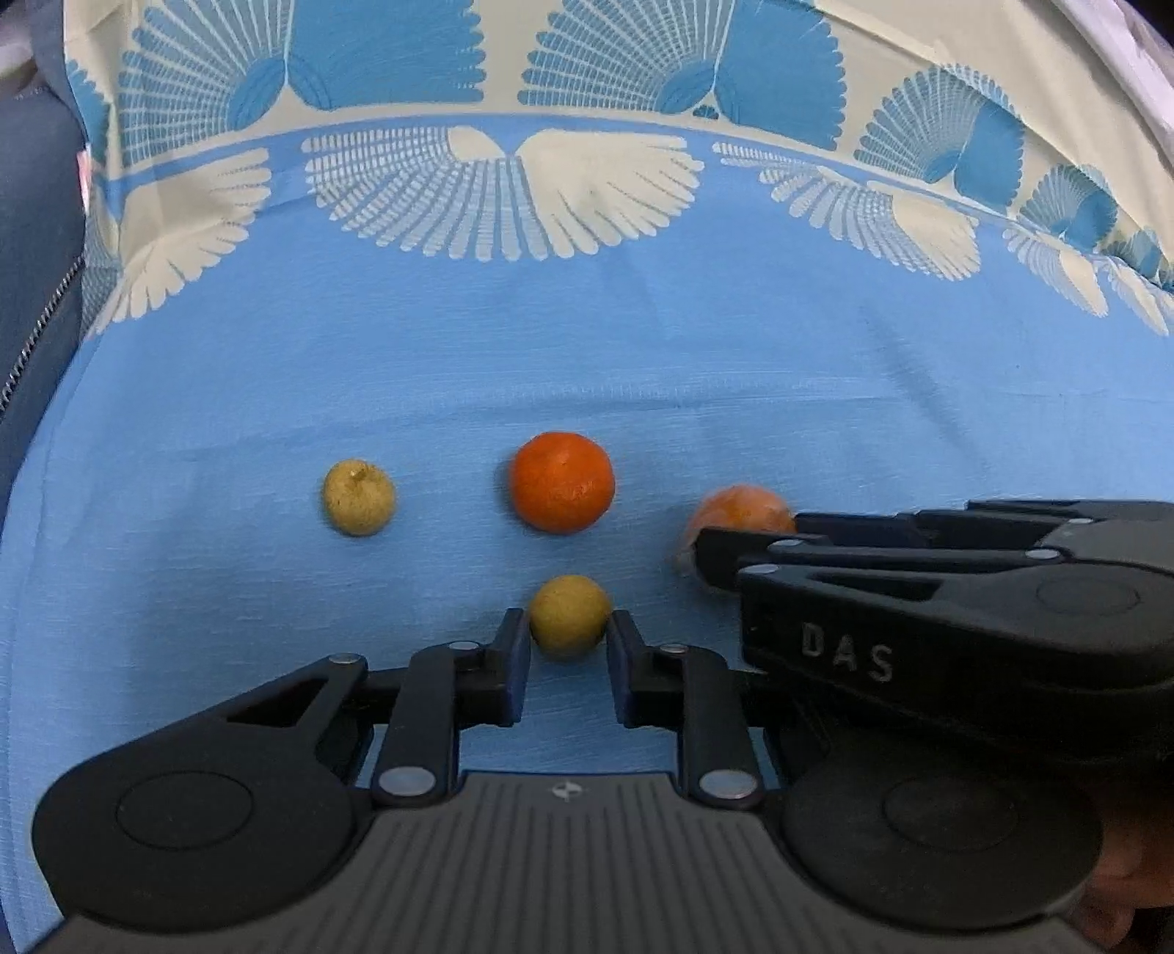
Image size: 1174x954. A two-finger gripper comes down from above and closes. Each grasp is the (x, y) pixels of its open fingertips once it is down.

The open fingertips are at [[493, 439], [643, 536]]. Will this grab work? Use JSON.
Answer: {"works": true}

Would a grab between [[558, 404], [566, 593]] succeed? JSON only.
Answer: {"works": false, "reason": "blocked"}

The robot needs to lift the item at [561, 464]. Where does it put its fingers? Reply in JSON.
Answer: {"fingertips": [[481, 482], [642, 502]]}

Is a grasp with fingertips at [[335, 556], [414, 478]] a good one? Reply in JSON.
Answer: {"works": true}

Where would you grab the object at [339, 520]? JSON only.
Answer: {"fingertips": [[310, 539], [420, 476]]}

